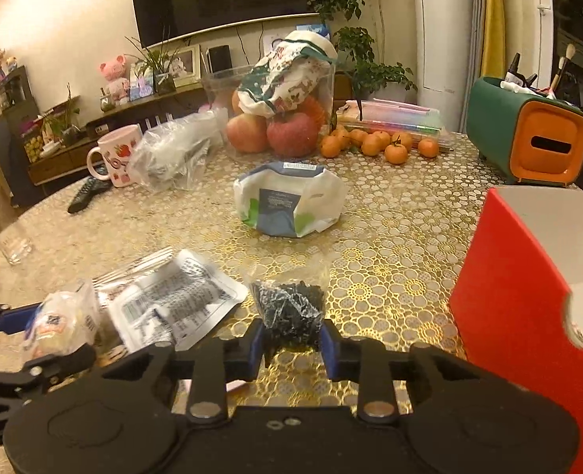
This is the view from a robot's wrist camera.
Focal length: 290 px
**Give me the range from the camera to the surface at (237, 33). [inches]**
around 58.8 inches

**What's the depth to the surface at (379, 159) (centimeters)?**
around 43.0 centimeters

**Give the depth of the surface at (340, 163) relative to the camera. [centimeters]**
around 42.9 centimeters

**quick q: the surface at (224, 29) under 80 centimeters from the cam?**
nope

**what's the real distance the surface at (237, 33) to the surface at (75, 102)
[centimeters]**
around 136.3 centimeters

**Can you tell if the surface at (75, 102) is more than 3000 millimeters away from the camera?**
nope

